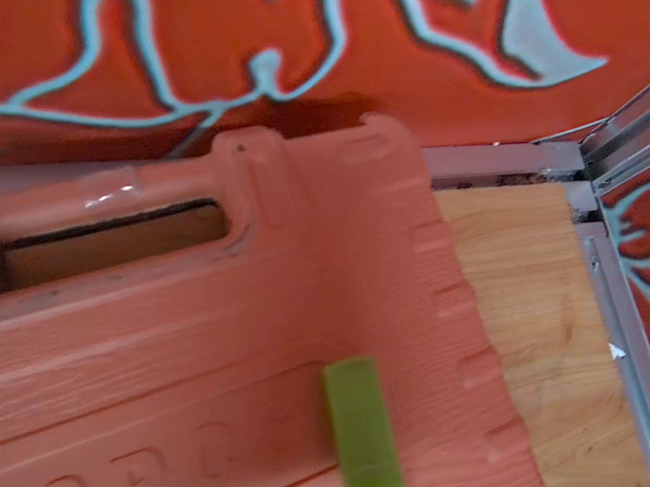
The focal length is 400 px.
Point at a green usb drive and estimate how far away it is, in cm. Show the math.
Position in the image: (364, 448)
Edge pixels: (340, 466), (397, 454)
Span in pixels = √((397 − 340)² + (466 − 454)²) = 58 px
Actual span ≈ 1.9 cm
Distance from the camera = focal length × actual span ÷ span in pixels = 400 × 1.9 ÷ 58 = 13.1 cm
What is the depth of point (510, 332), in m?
0.222
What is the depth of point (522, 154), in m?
0.277
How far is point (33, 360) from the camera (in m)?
0.124
